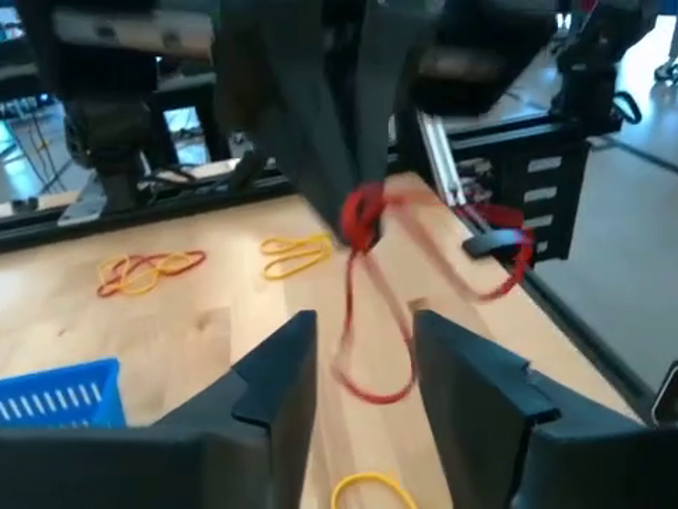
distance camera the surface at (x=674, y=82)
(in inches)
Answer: 129.9 in
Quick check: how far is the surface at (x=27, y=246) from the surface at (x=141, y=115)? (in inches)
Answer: 8.4 in
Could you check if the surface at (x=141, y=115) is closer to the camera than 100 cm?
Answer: yes
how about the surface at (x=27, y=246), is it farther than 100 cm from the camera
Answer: no
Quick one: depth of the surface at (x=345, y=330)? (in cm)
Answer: 34.6 cm
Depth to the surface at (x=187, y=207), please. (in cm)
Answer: 55.1 cm
